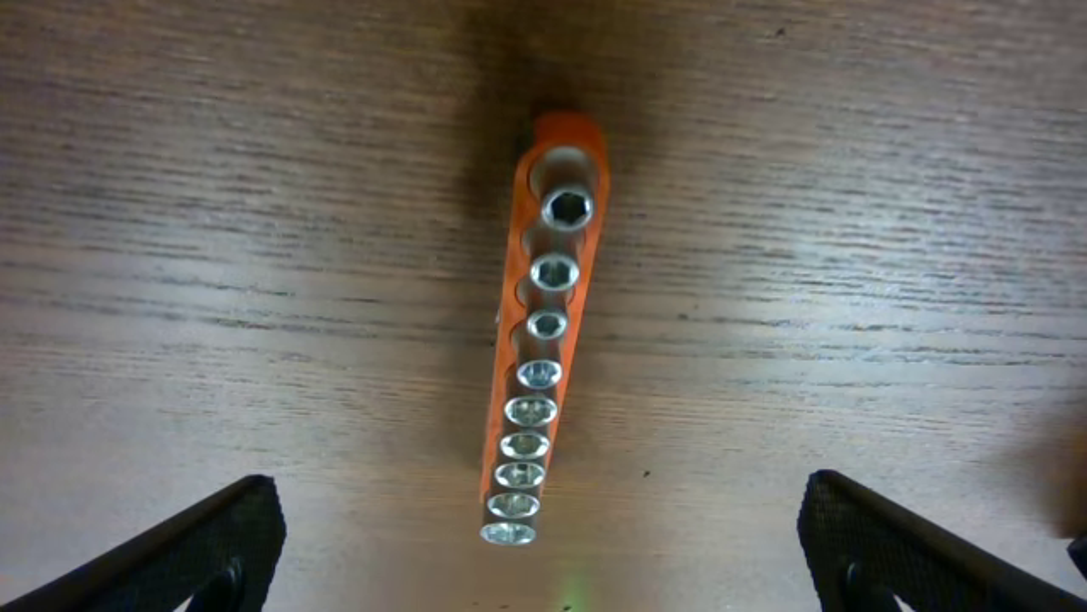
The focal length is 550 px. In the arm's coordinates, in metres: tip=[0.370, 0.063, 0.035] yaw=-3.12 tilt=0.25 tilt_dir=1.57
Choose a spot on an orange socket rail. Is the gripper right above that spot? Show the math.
Orange socket rail: at (564, 175)
Spot straight below the gripper: (542, 393)
Offset right in the picture ≈ 0.003 m
Offset up in the picture ≈ 0.048 m
Picture right, in the arm's axes = (cos(yaw), sin(yaw)) = (cos(-3.12), sin(-3.12)) = (-1.000, -0.022)
Picture up, in the arm's axes = (-sin(yaw), cos(yaw)) = (0.022, -1.000)
Move = offset right × picture right + offset up × picture up = 0.003 × (-1.000, -0.022) + 0.048 × (0.022, -1.000) = (-0.002, -0.048) m
New position = tip + move = (0.370, 0.063) + (-0.002, -0.048) = (0.368, 0.015) m
Distance to move = √((-0.002)² + (-0.048)²) = 0.048 m
Lined up (within 0.02 m)? 0.048 ≥ 0.02, so no
